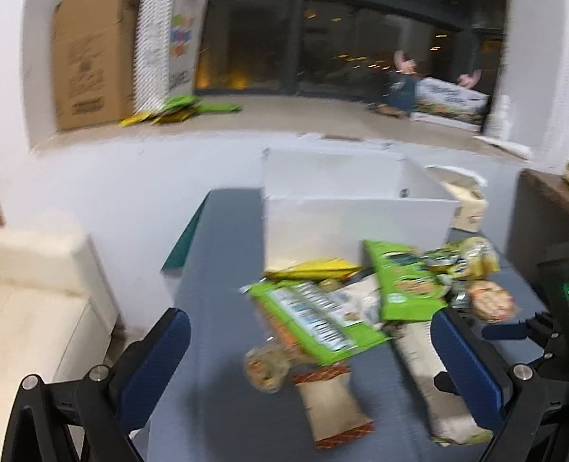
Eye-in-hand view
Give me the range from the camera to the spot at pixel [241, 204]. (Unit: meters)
0.573 meters.
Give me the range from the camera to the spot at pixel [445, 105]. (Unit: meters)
0.822 meters.
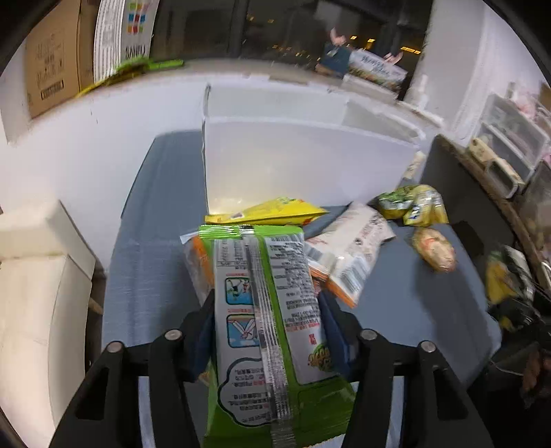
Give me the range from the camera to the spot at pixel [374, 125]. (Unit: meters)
0.306 meters.
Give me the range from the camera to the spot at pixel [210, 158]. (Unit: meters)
0.186 meters.
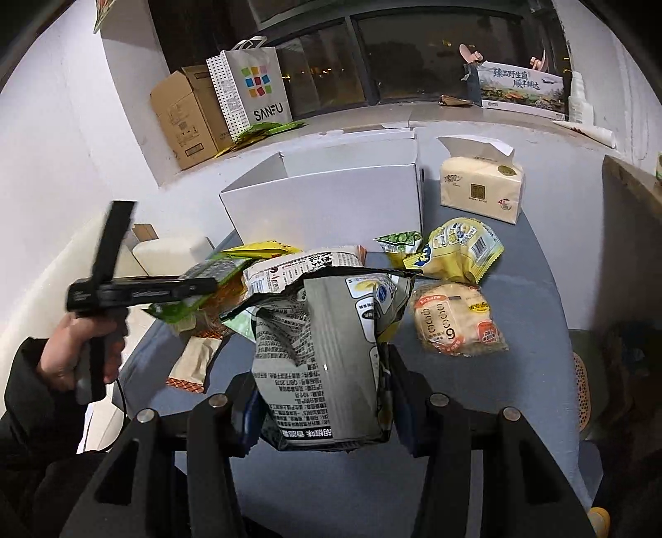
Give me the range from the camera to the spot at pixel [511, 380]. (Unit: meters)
0.165 meters.
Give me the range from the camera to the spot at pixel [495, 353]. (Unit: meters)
0.188 meters.
